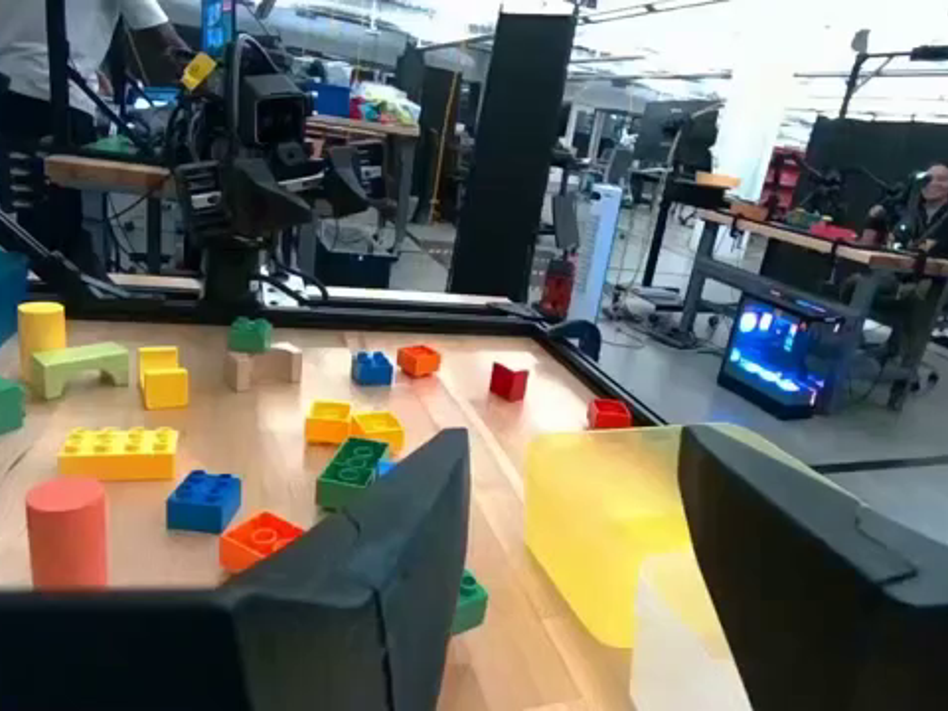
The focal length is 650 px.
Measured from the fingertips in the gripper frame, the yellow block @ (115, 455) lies 9.4 inches to the left, 5.1 inches down and 9.1 inches forward.
